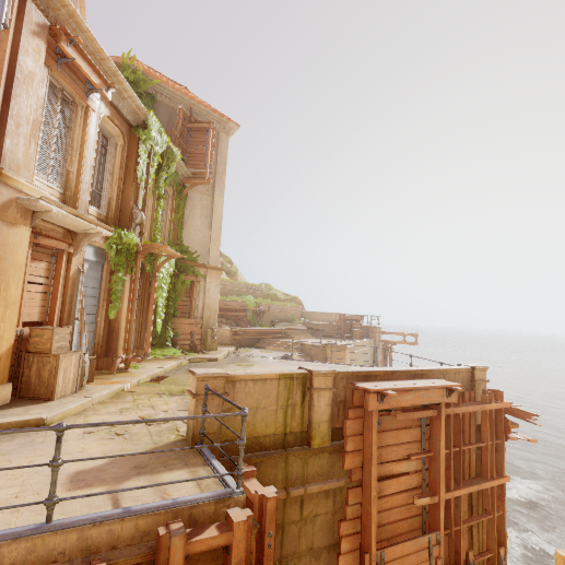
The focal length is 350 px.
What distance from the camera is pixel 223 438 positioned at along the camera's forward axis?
249 inches

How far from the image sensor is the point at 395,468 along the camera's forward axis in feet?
25.8

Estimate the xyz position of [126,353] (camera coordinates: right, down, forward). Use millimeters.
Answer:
(-5281, 2372, 11739)

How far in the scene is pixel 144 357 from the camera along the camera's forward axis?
46.7ft

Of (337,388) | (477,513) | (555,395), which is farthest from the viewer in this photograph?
(555,395)

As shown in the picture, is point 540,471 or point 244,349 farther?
point 540,471

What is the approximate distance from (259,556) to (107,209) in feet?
35.2

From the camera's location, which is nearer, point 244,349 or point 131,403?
point 131,403

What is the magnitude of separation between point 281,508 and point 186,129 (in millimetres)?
16982

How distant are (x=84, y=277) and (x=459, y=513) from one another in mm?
11765

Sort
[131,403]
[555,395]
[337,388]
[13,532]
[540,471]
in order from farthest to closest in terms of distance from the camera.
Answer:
[555,395] > [540,471] > [131,403] > [337,388] > [13,532]

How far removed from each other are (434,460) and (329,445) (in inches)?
111

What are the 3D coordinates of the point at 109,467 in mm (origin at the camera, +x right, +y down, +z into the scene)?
(-2442, 2593, 4965)

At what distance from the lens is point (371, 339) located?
30.7 meters

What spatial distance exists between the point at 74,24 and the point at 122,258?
6.46 m

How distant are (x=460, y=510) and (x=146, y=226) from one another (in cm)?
1392

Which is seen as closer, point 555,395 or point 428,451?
point 428,451

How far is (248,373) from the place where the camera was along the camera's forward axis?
6.62 metres

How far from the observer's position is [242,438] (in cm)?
451

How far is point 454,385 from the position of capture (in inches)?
318

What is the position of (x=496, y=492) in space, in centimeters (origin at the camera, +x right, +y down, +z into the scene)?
(562, 551, 953)

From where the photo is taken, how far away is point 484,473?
9.20 meters

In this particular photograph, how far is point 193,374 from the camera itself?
6.05 meters
